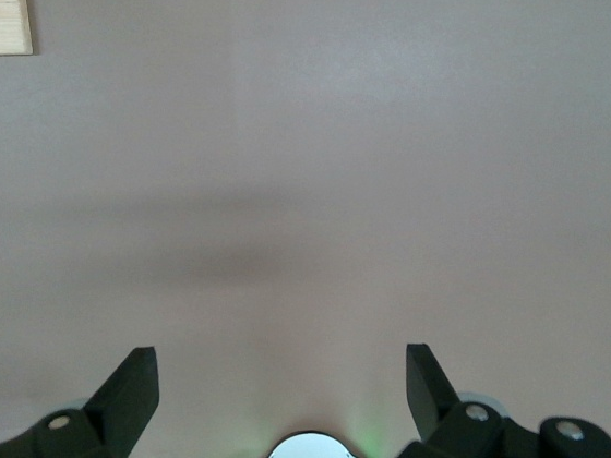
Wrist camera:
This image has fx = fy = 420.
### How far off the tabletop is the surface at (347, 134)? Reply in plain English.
Measured up from the tabletop, the surface at (347, 134) is at 0 mm.

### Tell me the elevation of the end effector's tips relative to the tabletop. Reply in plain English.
To bring its tips level with the tabletop, the hand must descend 455 mm.

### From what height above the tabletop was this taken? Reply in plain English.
The camera is 605 mm above the tabletop.

